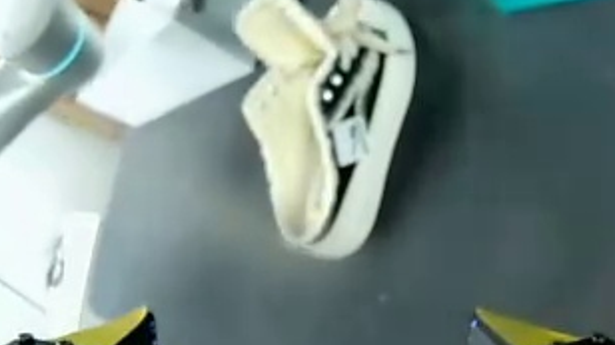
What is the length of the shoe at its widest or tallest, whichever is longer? 221 mm.
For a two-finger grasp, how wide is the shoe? 133 mm.
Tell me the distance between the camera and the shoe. 323 mm.
